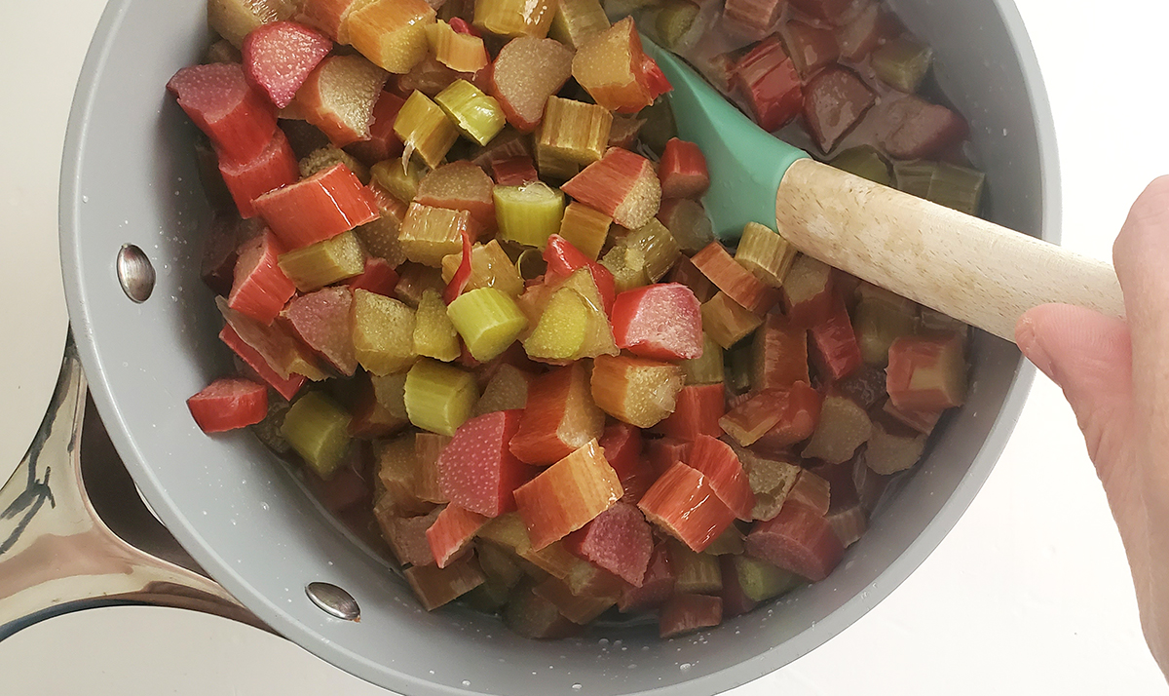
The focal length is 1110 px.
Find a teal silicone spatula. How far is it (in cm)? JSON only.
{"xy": [877, 222], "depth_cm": 27.3}
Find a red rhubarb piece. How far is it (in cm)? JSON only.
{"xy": [318, 207], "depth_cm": 29.0}
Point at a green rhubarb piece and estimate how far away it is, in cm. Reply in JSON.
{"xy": [323, 262], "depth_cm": 29.6}
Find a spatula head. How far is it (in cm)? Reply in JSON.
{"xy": [726, 148], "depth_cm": 30.9}
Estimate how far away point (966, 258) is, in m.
0.255
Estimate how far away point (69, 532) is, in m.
0.268
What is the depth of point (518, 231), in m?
0.306
